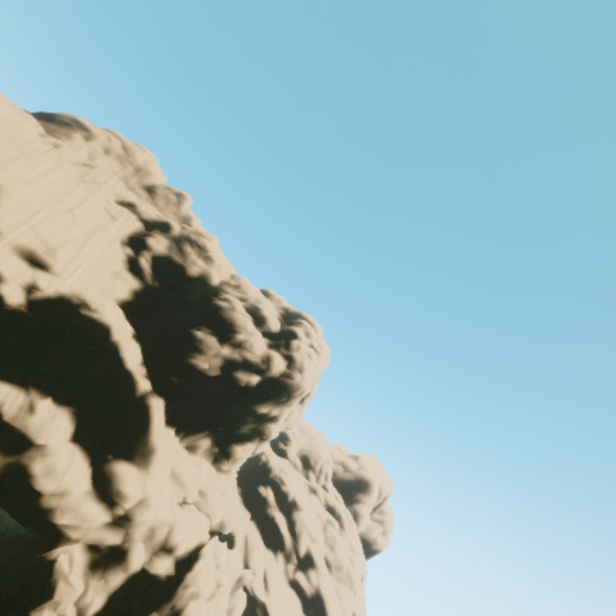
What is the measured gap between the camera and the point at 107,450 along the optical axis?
87.1 feet

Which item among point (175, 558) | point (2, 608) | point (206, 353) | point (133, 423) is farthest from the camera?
point (206, 353)

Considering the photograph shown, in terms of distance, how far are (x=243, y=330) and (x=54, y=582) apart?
18.7 meters

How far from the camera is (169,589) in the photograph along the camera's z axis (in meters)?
25.1

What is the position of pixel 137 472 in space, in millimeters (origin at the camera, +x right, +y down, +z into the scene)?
(-9646, 9253, 26388)

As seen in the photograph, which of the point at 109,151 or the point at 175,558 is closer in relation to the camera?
the point at 175,558

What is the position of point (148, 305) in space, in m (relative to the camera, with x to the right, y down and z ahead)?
(-12.09, -0.31, 34.59)

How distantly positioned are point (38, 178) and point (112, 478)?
18437mm

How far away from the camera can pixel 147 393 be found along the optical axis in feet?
94.8

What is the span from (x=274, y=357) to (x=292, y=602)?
25979mm

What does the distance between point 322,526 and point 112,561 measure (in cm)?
3783

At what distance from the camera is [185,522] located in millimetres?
26526

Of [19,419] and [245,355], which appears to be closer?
[19,419]

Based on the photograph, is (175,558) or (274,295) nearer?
(175,558)

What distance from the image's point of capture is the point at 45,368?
26.5 m

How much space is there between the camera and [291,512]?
53.1 m

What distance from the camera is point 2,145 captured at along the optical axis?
83.7 feet

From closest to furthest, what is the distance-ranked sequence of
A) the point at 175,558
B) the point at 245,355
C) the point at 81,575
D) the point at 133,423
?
the point at 81,575, the point at 175,558, the point at 133,423, the point at 245,355

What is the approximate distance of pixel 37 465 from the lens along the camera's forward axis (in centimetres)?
2301

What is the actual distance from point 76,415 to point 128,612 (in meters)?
10.3

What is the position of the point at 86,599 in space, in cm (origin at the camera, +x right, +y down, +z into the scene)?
(-1028, 1349, 2210)

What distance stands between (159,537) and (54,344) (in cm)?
1219

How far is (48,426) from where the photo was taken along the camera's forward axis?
24.3m
